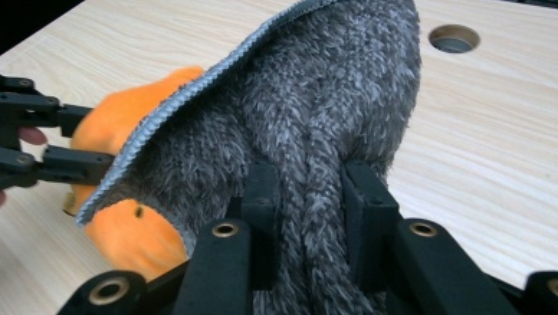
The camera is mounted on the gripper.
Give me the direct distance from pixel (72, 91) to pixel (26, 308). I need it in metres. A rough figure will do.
0.25 metres
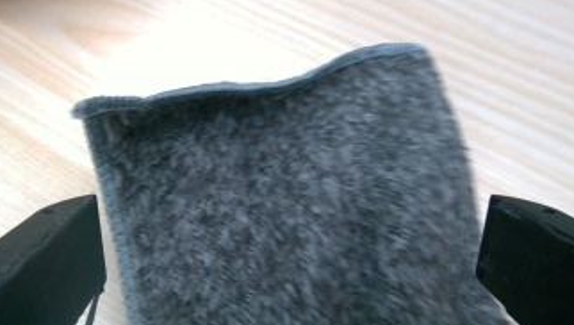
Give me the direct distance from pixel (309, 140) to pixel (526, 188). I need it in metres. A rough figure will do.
0.10 metres
